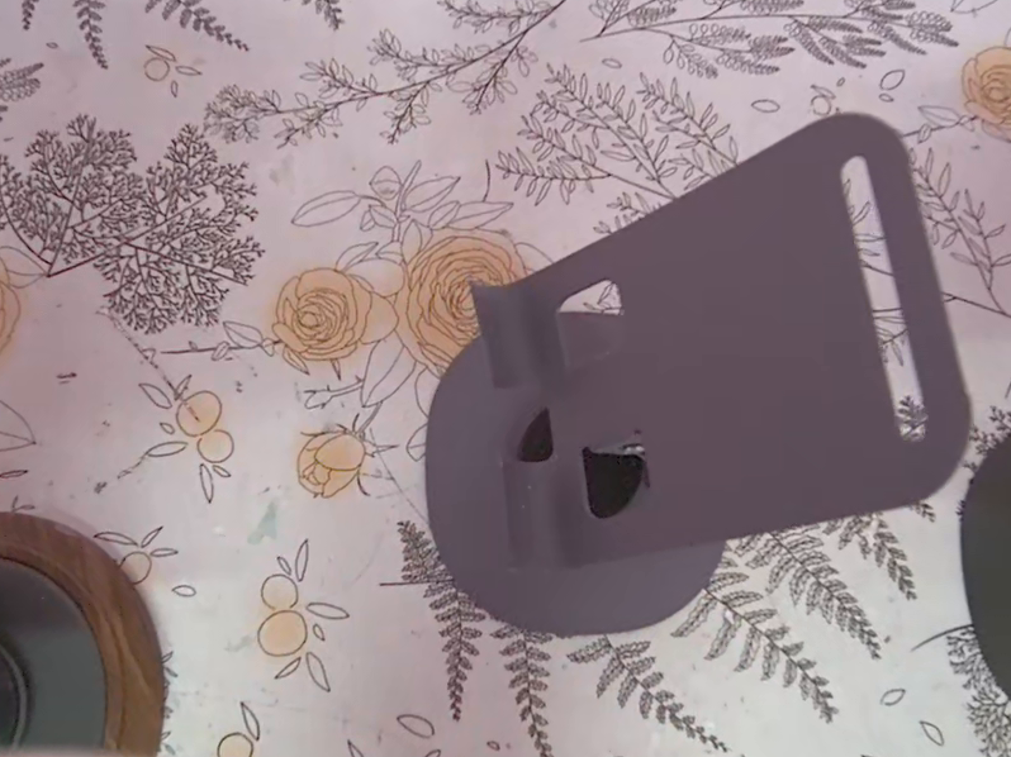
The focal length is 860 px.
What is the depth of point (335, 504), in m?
0.231
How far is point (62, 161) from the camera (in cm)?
25.3
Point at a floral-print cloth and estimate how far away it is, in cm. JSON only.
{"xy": [31, 238], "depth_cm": 24.8}
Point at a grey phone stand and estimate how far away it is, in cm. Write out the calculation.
Location: (680, 423)
Edges: (617, 231), (756, 532)
Span in pixels = √((756 - 617)² + (532 - 231)²) = 332 px
True span ≈ 5.9 cm
Depth = focal length · true span / span in pixels = 860 · 5.9 / 332 = 15.3 cm
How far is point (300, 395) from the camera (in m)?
0.238
